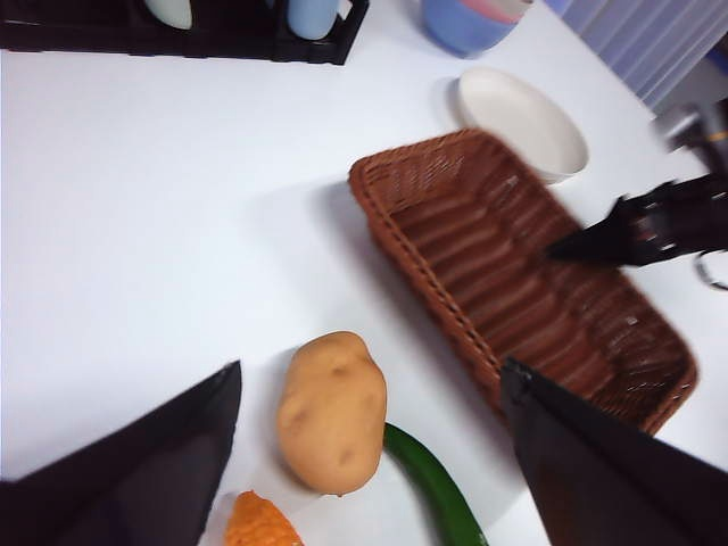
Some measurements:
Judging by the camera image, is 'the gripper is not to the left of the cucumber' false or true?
false
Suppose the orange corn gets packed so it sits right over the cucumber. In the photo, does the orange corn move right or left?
right
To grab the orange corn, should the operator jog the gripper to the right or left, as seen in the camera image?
left
